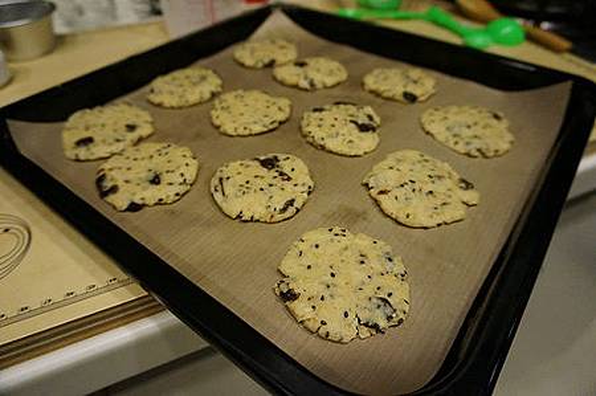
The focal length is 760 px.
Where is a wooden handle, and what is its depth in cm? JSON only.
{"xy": [547, 39], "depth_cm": 64.4}
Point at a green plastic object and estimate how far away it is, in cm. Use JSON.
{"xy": [447, 21], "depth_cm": 68.4}
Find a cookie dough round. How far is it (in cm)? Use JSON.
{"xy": [343, 285], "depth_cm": 45.6}
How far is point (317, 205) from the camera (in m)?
0.504
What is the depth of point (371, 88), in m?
0.596
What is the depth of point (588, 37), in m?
0.654
